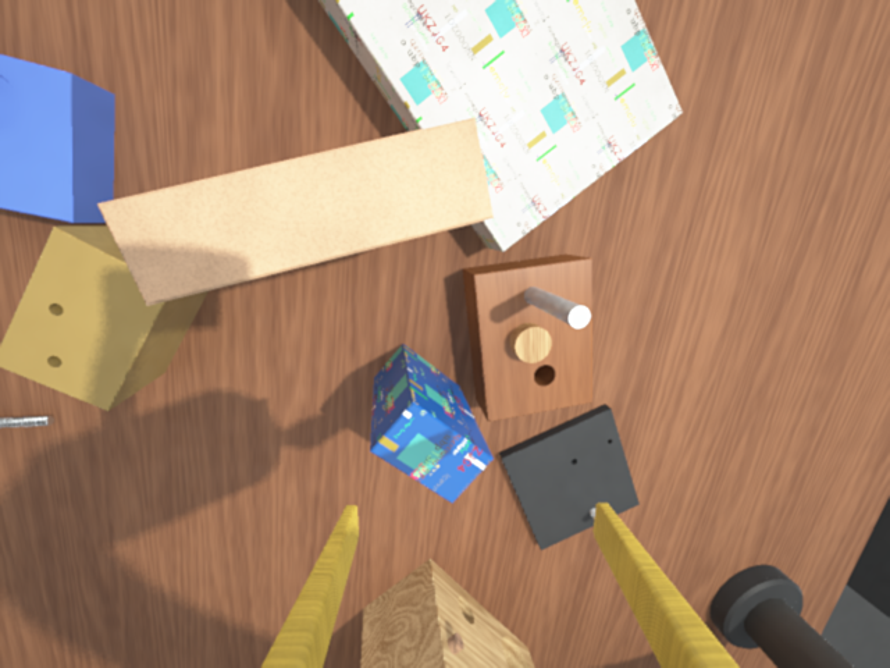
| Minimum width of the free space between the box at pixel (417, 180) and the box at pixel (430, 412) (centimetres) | 7.4 cm |
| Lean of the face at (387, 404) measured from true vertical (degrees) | 0° |
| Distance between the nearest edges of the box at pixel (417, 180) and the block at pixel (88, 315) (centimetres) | 3.6 cm |
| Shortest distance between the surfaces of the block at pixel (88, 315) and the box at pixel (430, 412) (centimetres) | 11.8 cm |
